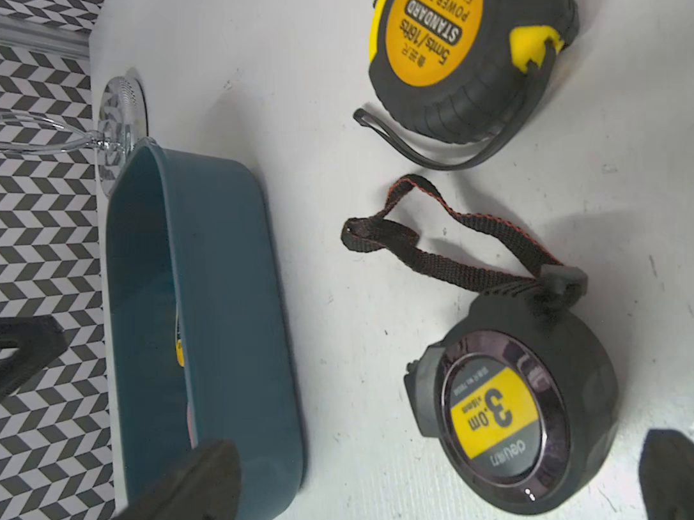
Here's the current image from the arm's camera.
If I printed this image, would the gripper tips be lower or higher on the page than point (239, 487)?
Higher
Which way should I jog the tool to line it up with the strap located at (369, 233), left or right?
left
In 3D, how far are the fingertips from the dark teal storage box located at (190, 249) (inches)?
7.3
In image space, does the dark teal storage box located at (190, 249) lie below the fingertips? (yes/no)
No
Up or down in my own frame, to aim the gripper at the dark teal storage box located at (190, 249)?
down
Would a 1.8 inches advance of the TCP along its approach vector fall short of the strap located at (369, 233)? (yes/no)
Yes
